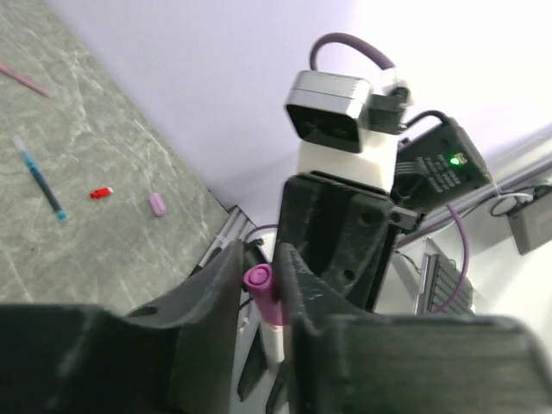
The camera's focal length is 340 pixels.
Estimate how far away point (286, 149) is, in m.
0.813
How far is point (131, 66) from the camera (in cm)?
79.0
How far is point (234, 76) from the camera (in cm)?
76.0
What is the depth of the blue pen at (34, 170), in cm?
50.3
